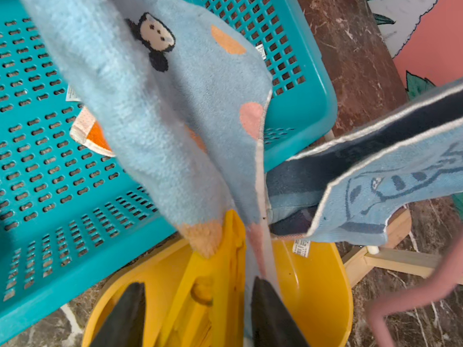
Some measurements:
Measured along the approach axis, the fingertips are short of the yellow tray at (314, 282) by 5.9 inches.
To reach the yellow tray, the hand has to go right.
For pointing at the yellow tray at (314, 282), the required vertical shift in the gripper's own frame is down.
